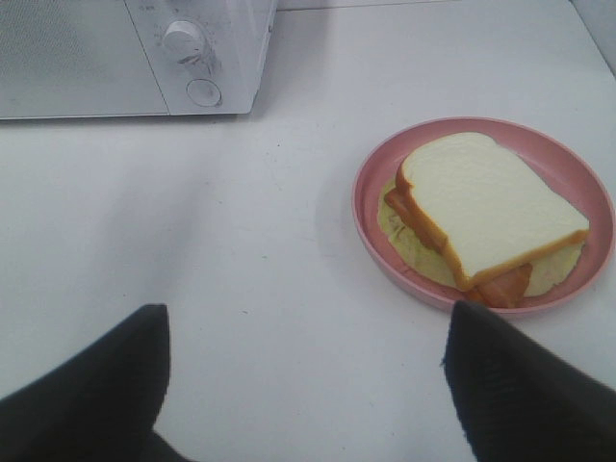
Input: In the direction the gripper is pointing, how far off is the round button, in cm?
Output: 42.3 centimeters.
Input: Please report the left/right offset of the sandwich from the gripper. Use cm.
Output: Right: 14.2 centimeters.
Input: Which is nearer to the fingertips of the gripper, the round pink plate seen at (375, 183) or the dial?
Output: The round pink plate.
